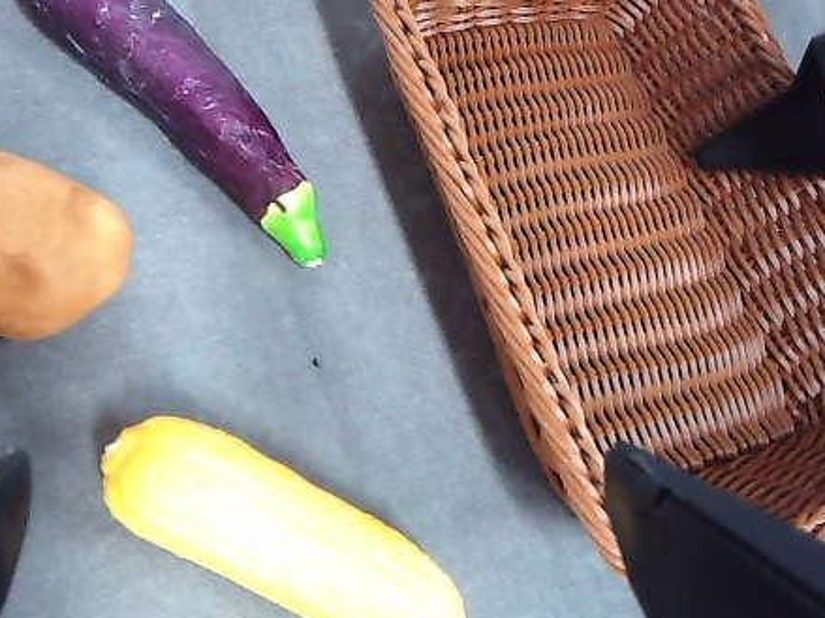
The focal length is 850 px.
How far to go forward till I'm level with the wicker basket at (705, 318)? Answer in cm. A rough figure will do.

Approx. 25 cm.

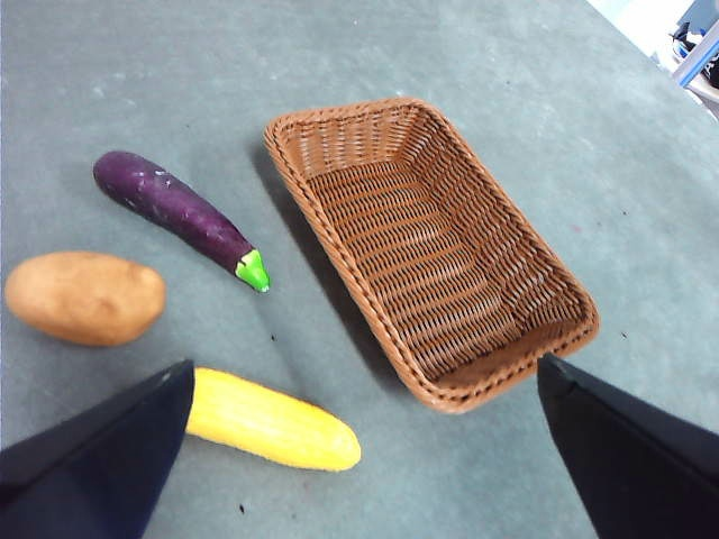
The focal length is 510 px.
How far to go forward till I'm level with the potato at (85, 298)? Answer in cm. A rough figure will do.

Approx. 18 cm.

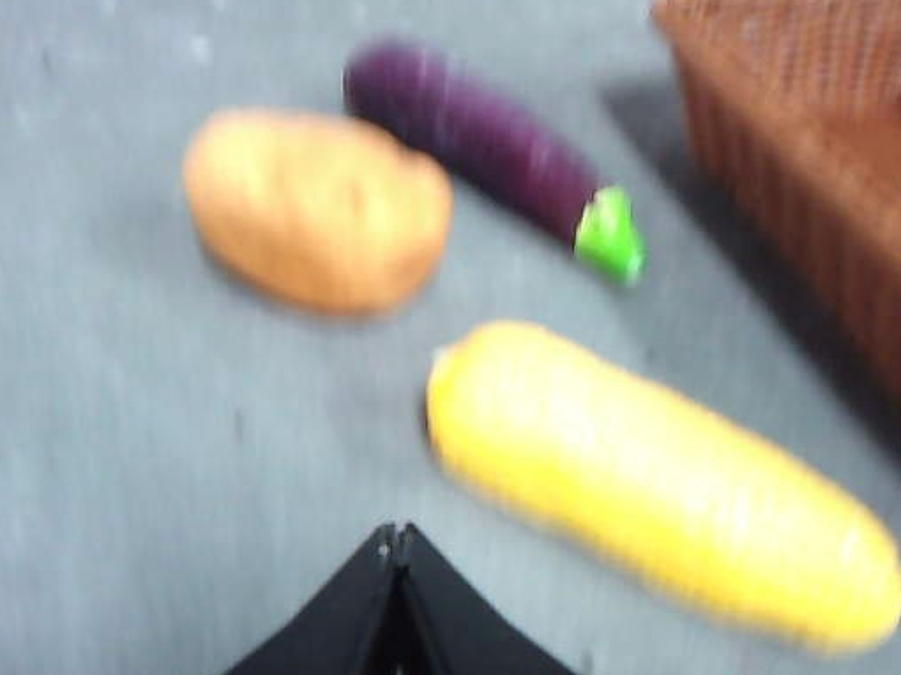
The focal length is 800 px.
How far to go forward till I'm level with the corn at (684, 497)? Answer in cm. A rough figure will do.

Approx. 7 cm.

